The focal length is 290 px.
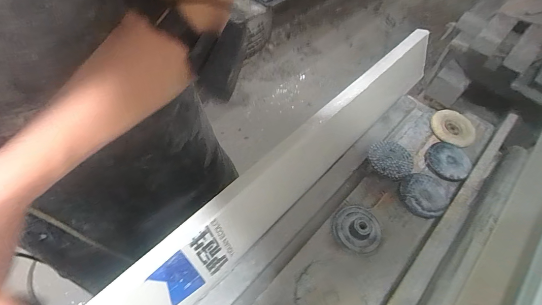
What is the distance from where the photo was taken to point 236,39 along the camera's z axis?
0.858ft

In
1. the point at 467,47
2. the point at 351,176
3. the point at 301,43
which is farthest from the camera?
the point at 301,43

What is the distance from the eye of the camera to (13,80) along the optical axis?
23.2cm

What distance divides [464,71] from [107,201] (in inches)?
46.06

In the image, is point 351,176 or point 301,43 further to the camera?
point 301,43

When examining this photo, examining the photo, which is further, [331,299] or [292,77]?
[292,77]

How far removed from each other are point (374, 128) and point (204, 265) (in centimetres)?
39.6

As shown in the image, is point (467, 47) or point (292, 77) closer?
point (467, 47)

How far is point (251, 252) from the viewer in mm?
438

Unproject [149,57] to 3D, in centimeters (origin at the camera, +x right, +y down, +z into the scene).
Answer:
(-10.3, -8.1, 25.0)

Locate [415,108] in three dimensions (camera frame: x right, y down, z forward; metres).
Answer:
(0.320, -0.097, 0.647)

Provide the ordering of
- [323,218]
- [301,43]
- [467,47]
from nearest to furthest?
[323,218] < [467,47] < [301,43]

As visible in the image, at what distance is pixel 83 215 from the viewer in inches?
19.58

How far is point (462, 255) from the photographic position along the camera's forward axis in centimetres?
46.5

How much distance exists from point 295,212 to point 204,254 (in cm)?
16.5

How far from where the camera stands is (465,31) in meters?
1.094

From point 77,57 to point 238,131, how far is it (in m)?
1.116

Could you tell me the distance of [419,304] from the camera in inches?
17.32

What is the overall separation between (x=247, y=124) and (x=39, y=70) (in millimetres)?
1172

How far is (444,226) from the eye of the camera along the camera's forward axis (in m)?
0.421

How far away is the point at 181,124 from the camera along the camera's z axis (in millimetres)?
502

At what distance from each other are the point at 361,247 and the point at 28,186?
0.406 m

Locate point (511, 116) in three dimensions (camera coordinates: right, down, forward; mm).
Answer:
(460, -68, 561)
